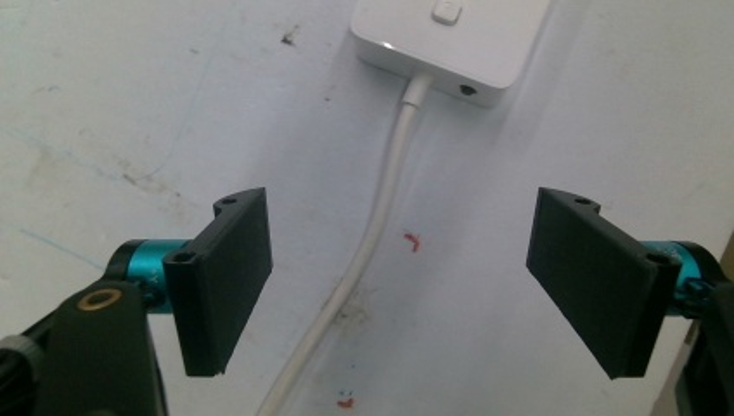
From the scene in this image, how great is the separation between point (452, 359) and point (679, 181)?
0.491 feet

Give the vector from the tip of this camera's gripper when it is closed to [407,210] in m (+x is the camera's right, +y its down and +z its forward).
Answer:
(0.013, -0.006, 0.093)

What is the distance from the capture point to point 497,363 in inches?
7.82

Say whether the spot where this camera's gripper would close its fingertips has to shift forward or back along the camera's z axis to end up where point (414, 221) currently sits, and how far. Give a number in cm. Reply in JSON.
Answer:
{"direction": "forward", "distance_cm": 9.3}

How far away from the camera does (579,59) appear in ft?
0.656

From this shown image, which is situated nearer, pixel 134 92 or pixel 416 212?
pixel 416 212

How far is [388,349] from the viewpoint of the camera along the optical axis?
20.5 centimetres

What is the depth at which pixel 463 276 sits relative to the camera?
0.202 m

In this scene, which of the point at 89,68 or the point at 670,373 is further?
the point at 89,68

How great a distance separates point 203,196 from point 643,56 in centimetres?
25.4

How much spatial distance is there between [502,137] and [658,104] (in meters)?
0.081

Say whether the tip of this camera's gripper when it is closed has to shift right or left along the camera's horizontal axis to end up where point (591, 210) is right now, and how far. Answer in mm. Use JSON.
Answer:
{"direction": "right", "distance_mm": 45}

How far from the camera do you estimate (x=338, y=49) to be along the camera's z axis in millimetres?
215

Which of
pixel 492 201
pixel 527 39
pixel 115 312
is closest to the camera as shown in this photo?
pixel 115 312

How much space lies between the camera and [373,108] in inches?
8.31

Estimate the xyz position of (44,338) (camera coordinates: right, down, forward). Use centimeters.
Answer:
(-5.5, 2.2, 6.4)

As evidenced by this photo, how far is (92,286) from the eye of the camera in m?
0.069

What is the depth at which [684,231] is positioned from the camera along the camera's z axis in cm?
19.1

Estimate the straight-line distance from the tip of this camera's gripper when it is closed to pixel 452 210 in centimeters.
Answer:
9.8

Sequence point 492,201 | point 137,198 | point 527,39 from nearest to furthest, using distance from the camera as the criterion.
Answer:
point 527,39, point 492,201, point 137,198

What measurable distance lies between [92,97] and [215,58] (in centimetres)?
8.3

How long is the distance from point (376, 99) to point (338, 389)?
0.162 m

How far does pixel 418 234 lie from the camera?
0.206 metres

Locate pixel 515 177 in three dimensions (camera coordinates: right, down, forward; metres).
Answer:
(0.079, -0.016, 0.201)

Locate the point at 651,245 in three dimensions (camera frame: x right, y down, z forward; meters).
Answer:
(0.062, 0.008, 0.082)

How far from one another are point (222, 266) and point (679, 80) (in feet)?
0.781

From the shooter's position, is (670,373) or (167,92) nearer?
(670,373)
